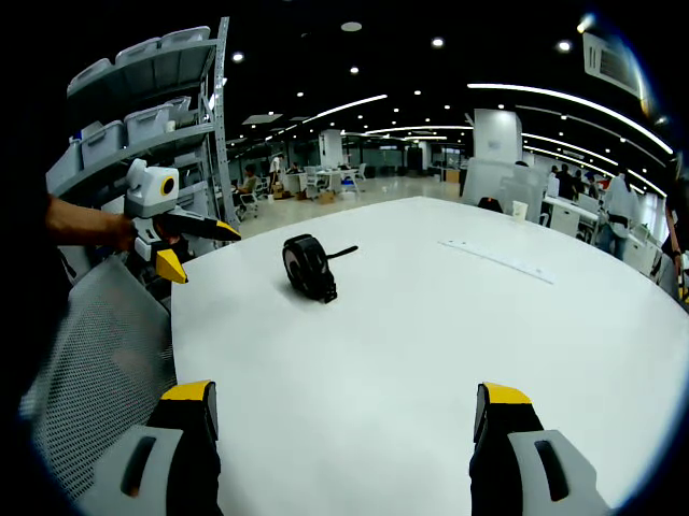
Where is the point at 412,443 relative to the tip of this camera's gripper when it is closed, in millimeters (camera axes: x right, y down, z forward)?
(49, 76, 16)

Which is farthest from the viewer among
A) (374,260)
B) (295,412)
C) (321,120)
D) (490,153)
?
(321,120)

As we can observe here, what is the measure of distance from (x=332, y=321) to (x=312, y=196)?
492.7cm

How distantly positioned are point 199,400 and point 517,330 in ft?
1.092

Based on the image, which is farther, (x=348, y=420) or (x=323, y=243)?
(x=323, y=243)

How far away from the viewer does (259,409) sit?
0.580 feet

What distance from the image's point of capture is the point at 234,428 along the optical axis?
0.154 metres

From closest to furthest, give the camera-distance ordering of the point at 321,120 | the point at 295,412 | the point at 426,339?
the point at 295,412 → the point at 426,339 → the point at 321,120

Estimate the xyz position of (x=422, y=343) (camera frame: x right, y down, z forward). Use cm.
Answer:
(8.6, 8.0, 24.3)

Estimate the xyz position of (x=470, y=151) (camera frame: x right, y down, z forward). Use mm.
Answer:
(3127, -3112, 4548)

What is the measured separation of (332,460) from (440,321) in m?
0.209

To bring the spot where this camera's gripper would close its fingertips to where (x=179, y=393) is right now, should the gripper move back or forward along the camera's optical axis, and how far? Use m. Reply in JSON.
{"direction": "back", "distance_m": 0.052}

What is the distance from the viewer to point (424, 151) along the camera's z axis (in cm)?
512.3

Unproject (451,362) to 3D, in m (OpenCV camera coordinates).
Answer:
(0.111, 0.095, 0.212)

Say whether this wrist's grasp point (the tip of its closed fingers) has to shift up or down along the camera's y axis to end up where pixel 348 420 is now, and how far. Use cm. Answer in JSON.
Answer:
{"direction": "down", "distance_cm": 6.5}

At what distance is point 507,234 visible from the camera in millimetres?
546

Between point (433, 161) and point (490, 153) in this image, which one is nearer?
point (490, 153)

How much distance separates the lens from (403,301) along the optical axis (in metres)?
0.317

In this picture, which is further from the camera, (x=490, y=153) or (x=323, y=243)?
(x=490, y=153)

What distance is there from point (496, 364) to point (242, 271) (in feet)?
1.547

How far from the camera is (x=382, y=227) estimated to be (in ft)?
2.029

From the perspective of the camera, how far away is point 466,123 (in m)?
4.308

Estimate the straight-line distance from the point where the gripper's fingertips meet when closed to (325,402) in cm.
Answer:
8.6

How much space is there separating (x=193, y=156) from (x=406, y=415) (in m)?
2.554

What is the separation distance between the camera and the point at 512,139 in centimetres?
296.1

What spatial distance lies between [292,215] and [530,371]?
4020 millimetres

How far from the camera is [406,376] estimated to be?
0.673ft
